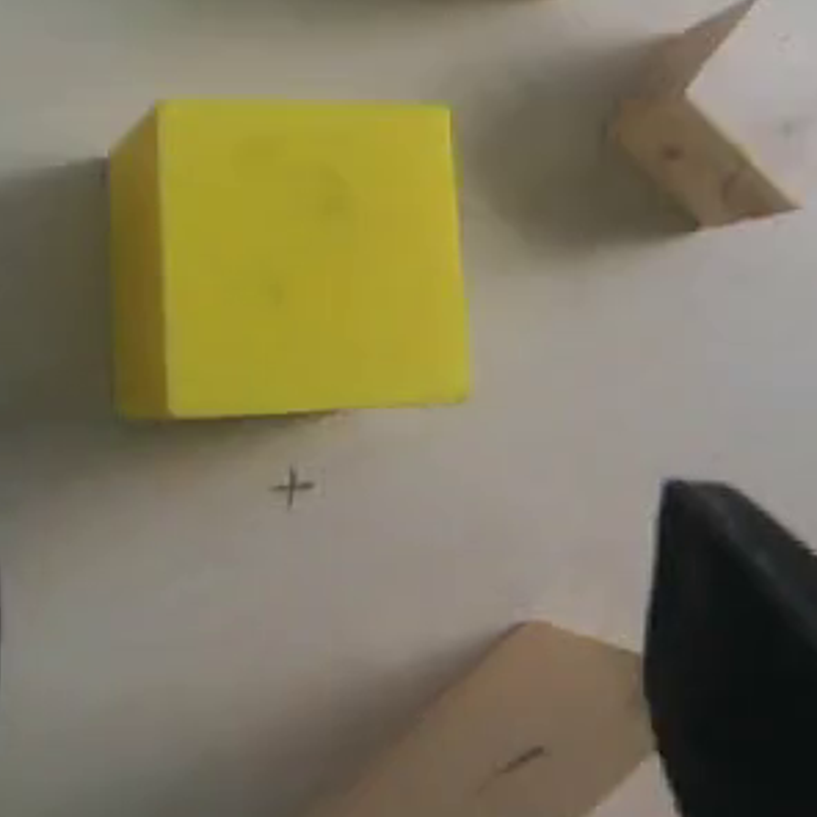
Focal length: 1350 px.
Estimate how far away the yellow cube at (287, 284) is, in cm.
25.8
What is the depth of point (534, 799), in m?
0.25
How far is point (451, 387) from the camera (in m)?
0.26
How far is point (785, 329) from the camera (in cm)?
36.1
